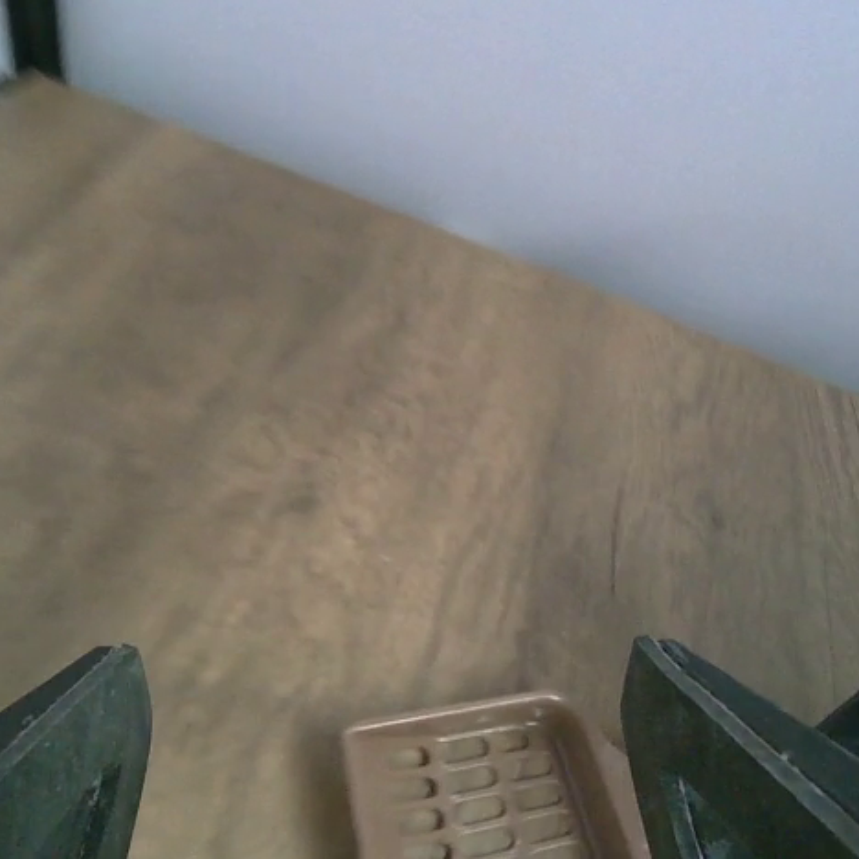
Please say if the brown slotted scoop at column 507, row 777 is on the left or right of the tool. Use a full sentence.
The lateral correction needed for the brown slotted scoop at column 507, row 777 is to the right.
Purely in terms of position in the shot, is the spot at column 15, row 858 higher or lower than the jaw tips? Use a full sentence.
The spot at column 15, row 858 is lower in the shot.
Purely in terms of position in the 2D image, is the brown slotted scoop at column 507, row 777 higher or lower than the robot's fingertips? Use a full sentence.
The brown slotted scoop at column 507, row 777 is lower in the 2D image.
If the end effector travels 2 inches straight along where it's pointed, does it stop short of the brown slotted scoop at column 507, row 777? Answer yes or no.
Yes.
